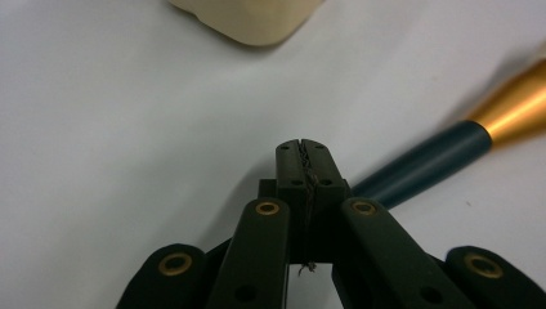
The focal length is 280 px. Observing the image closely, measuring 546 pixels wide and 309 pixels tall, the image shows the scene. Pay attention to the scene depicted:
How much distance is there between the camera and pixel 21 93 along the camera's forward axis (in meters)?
0.126

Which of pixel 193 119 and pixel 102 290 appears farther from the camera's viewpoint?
pixel 193 119

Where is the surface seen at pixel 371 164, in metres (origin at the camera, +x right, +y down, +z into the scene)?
(0.041, 0.004, 0.115)

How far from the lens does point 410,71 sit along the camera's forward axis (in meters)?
0.135

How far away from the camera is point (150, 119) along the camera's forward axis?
0.121 metres

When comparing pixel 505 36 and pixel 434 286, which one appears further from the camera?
pixel 505 36

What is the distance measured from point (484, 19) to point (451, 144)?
9.3cm

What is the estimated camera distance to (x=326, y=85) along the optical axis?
0.130m

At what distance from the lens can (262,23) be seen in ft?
0.391

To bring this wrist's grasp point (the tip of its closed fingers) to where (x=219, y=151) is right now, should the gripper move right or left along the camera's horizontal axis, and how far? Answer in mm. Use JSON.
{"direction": "left", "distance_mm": 32}

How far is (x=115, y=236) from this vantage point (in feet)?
0.331

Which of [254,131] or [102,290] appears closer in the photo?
[102,290]

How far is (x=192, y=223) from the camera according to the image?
0.104 meters

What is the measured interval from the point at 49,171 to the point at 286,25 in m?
0.116

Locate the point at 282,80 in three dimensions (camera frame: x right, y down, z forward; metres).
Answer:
(0.005, -0.034, 0.130)

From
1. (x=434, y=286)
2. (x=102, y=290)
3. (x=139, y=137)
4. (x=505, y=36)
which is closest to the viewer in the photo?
(x=434, y=286)

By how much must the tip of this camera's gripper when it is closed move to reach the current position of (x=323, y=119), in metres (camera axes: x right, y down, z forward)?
(0.012, -0.022, 0.011)

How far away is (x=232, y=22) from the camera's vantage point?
12.2cm

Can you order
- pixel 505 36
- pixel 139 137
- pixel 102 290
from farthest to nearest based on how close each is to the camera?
1. pixel 505 36
2. pixel 139 137
3. pixel 102 290

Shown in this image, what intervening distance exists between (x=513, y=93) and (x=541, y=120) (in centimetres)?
1.4

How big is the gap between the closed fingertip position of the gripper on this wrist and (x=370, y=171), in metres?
0.030

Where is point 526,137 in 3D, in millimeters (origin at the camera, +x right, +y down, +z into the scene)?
(102, -7, 111)

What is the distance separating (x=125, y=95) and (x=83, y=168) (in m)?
0.036

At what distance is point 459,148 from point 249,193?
84mm

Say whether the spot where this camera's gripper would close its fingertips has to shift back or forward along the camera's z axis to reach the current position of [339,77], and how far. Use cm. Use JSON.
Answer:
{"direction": "forward", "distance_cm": 2.0}

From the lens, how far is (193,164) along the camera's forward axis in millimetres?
113

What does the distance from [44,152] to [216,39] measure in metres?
0.092
